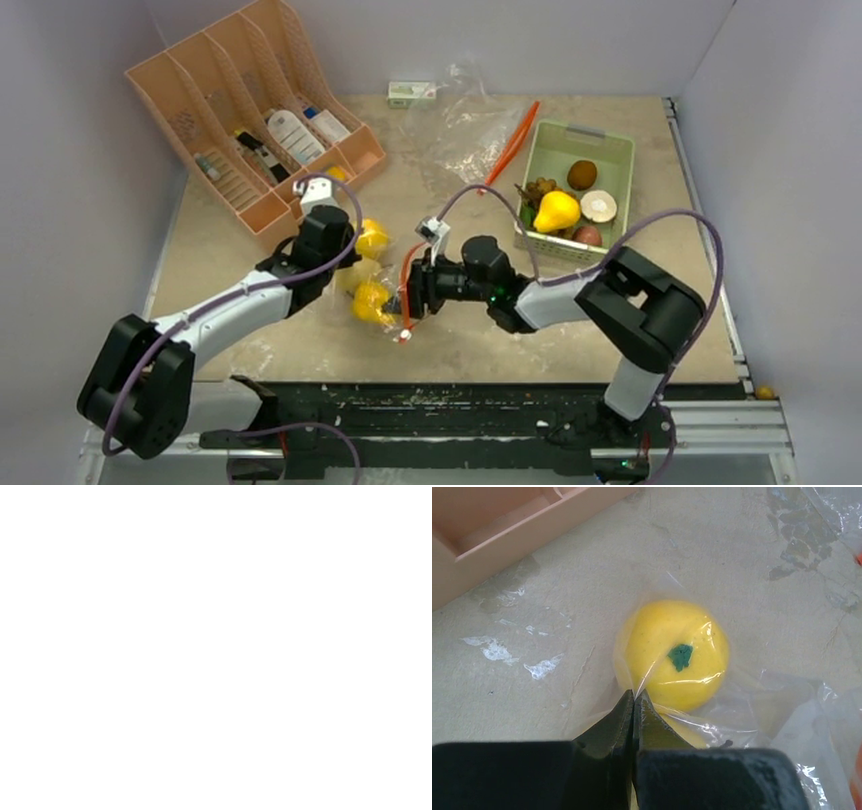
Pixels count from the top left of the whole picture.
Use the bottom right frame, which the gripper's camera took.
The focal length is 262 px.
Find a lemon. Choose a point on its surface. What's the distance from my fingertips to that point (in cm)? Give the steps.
Where the fingertips would meet: at (635, 694), depth: about 14.8 cm
Lemon: at (673, 656), depth: about 17.4 cm
Forward = object depth - fingertip depth = 17.4 - 14.8 = 2.6 cm
Right of the fingertips: about 2.4 cm
Down from the fingertips: about -2.1 cm
Total distance = sqrt(forward^2 + right^2 + down^2) = sqrt(2.6^2 + 2.4^2 + (-2.1)^2) = 4.1 cm
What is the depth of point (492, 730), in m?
0.197
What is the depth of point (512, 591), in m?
0.207
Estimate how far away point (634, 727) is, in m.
0.091
